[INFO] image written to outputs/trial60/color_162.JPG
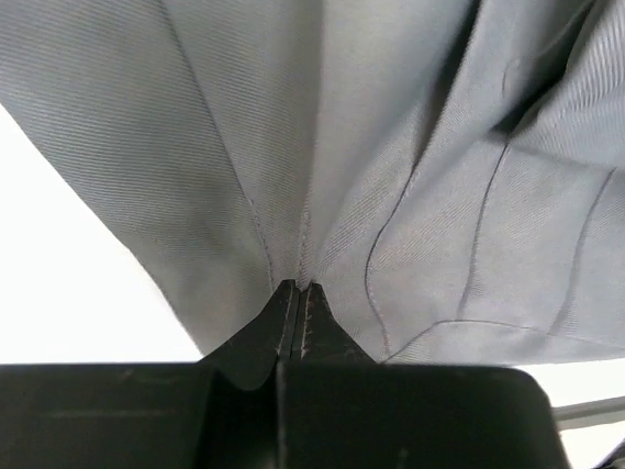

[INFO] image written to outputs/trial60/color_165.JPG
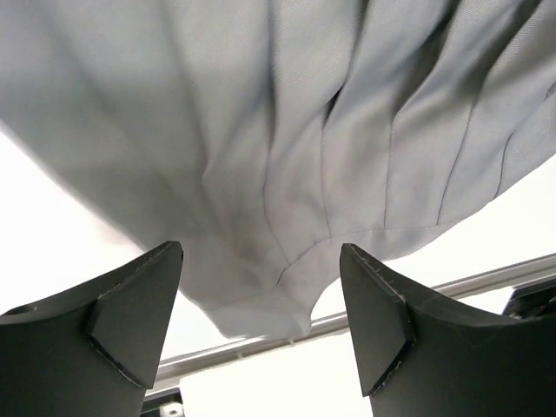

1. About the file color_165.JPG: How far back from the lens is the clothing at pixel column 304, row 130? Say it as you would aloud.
Twenty-two centimetres.
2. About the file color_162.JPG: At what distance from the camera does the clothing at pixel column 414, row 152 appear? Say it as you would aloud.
Thirteen centimetres.
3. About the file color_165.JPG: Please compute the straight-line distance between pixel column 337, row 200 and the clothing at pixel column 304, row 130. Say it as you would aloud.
Six centimetres.
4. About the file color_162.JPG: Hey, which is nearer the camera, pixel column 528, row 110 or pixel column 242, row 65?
Pixel column 242, row 65.
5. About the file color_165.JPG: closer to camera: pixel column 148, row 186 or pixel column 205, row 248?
Pixel column 148, row 186.
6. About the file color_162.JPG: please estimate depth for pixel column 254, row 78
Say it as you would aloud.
Eleven centimetres.
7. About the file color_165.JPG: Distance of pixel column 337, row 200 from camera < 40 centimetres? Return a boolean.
True
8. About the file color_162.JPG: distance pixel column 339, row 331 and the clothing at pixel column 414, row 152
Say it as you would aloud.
Six centimetres.
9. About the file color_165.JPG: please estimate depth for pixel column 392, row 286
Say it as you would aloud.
Nine centimetres.
